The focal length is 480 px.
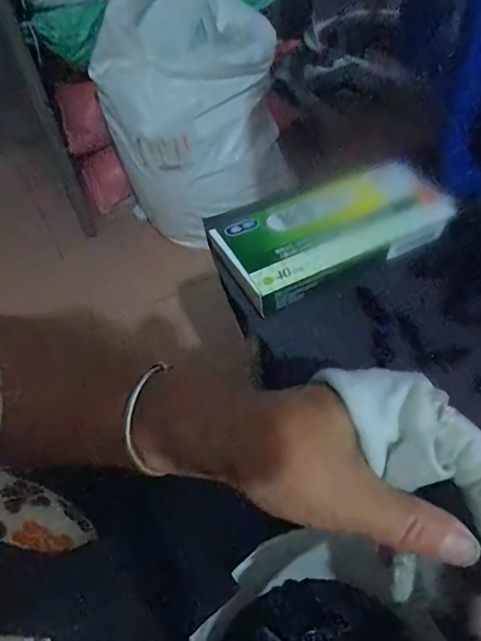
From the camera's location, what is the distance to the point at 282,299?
34.7 centimetres

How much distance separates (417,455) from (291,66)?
4.956 ft

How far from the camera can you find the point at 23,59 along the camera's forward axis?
1.000 metres

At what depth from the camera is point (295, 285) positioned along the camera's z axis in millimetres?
342

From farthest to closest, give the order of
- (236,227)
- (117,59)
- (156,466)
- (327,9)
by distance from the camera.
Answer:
(327,9)
(117,59)
(236,227)
(156,466)

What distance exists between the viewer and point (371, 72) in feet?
5.072

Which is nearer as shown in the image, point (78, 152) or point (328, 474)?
point (328, 474)

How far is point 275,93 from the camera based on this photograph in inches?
59.76

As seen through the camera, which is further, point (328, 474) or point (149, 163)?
point (149, 163)

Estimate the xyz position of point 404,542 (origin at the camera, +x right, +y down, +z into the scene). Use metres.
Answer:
(0.064, 0.087, 0.187)

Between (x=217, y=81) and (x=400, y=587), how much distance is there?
3.106ft

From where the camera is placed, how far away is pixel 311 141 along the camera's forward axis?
5.580 feet

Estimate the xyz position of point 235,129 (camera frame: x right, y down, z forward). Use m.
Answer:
(-0.010, -0.392, 0.982)

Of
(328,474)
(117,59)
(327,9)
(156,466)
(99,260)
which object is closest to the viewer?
(328,474)

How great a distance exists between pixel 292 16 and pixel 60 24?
650 millimetres

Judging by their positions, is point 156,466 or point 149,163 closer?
point 156,466

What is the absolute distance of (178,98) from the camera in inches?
36.81

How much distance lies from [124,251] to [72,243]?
5.77 inches

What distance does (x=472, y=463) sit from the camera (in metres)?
0.196

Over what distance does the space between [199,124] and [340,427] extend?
88.5 cm

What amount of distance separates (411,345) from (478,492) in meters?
0.150

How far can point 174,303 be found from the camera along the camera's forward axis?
1.116 m

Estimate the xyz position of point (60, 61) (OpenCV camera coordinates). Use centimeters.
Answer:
(-38.9, -56.1, 103.4)
